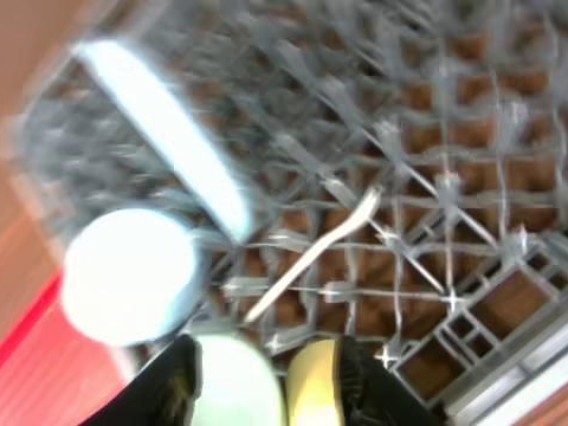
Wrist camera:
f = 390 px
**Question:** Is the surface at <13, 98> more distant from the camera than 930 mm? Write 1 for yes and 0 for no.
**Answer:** 0

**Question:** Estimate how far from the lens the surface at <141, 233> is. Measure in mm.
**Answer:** 320 mm

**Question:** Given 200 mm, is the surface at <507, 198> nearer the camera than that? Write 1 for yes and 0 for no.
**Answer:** 0

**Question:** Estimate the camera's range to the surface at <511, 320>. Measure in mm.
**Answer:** 291 mm

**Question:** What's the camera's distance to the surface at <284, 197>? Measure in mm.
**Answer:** 361 mm

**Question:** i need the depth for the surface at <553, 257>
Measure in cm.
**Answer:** 28.6 cm

